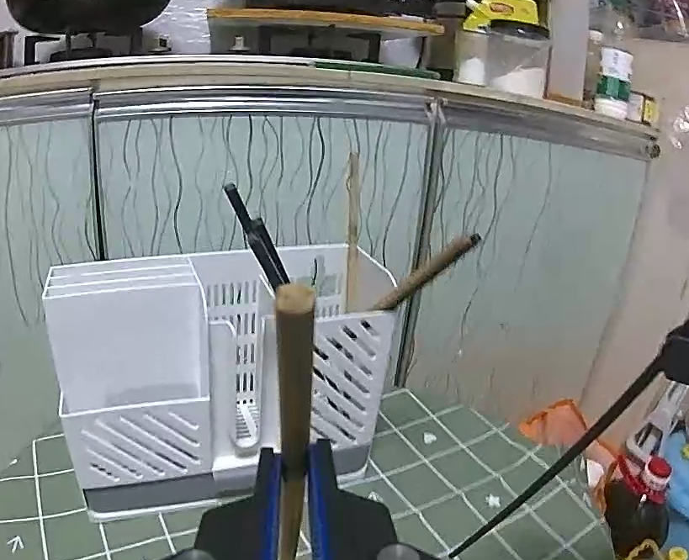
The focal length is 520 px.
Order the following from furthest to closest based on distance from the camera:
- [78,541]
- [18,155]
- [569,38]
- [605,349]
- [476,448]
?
[605,349] → [569,38] → [18,155] → [476,448] → [78,541]

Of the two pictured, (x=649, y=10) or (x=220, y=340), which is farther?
(x=649, y=10)

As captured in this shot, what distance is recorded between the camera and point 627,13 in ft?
2.476

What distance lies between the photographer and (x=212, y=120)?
62.0 centimetres

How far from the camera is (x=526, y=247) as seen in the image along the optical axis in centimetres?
78.9

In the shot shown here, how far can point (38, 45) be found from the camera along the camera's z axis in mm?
779

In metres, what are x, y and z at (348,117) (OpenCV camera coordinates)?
(0.009, -0.215, 0.660)

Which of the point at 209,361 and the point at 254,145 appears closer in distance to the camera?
the point at 209,361

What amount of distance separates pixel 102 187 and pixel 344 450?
46.0 cm

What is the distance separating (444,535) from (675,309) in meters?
0.649

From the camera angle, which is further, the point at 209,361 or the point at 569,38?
the point at 569,38

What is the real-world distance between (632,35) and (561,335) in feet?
1.905

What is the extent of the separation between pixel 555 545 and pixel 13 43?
1244 mm

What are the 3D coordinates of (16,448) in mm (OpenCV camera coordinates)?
(-562, 280, 724)

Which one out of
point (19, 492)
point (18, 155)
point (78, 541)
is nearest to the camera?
point (78, 541)

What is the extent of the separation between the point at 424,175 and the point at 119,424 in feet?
1.768

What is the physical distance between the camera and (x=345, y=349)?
14.13 inches

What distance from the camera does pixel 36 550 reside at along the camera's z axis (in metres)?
0.296

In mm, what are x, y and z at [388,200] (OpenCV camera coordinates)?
(62, -111, 718)

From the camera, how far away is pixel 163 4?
2.675 ft

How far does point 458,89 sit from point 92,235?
53.6 cm

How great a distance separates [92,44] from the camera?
2.891ft

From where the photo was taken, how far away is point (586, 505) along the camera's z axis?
0.411 meters
